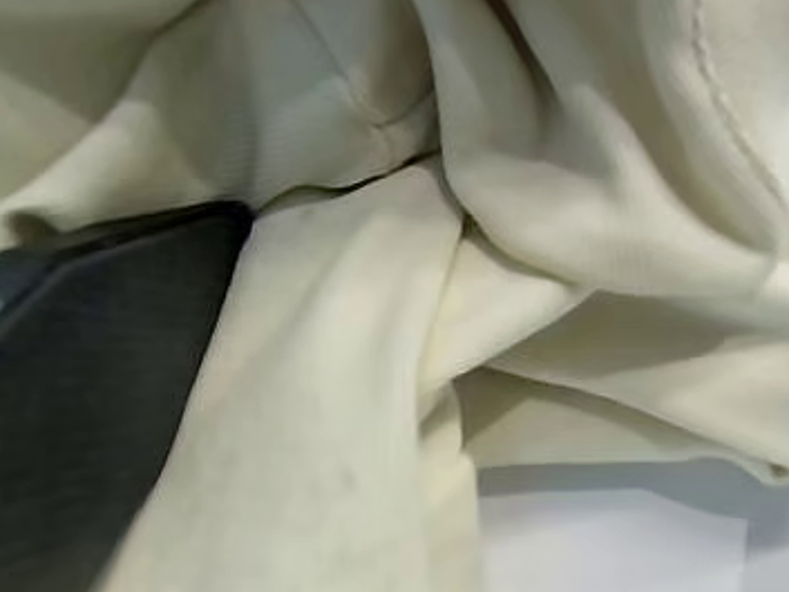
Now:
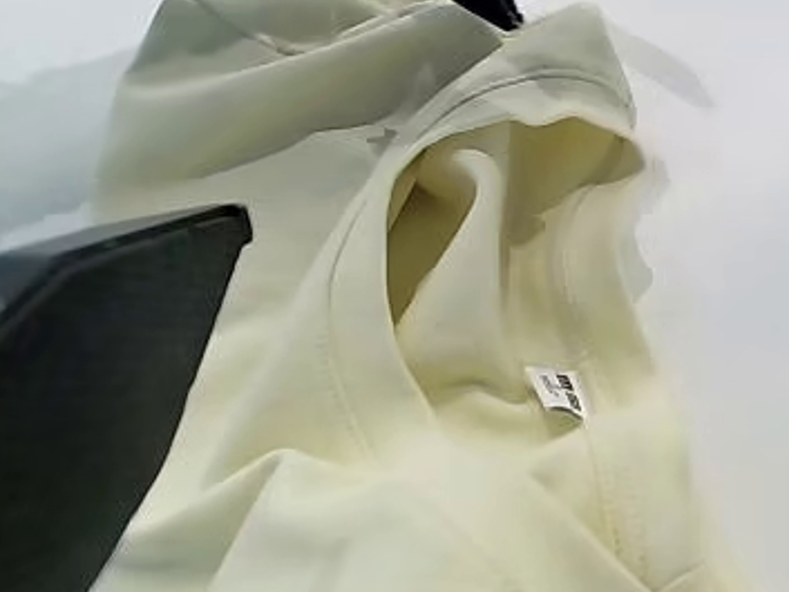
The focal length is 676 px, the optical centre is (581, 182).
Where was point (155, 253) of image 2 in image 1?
on the gripper
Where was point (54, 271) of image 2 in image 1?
on the gripper
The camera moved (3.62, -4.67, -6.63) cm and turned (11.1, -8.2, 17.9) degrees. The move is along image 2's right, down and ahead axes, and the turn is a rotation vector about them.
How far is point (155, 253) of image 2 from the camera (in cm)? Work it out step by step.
Match in image 1: it moves with the camera, so can't triangulate
Estimated depth: about 7.8 cm
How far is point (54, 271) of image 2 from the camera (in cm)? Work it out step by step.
Match in image 1: it moves with the camera, so can't triangulate
Estimated depth: about 6.3 cm
